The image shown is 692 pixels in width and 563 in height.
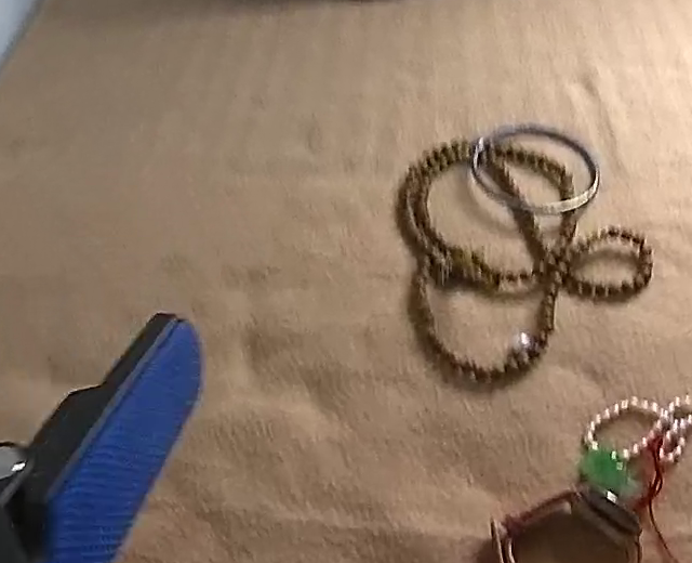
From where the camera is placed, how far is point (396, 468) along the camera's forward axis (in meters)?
0.28

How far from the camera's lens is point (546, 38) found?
418 millimetres

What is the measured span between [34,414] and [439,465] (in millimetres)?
199

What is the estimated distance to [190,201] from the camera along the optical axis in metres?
0.37

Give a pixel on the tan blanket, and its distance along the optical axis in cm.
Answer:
(190, 130), 40.5 cm

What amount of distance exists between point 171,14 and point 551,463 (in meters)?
0.42

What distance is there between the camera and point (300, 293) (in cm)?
33.2

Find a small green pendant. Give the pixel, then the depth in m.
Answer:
(603, 471), 0.262 m

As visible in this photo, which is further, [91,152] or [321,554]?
[91,152]

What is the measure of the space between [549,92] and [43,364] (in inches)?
13.20

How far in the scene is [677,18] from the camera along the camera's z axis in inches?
16.43

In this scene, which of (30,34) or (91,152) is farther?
(30,34)

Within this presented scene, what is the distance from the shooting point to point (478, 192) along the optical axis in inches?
13.89

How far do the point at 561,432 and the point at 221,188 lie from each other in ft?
0.74

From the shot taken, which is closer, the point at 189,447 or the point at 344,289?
the point at 189,447

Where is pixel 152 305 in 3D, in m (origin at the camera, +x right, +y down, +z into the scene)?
(-0.100, 0.015, 0.338)

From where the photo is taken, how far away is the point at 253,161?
385mm

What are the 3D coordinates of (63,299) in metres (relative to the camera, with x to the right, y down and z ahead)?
(-0.156, 0.016, 0.346)

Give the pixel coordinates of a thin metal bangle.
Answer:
[536, 168]

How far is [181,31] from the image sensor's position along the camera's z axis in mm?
465
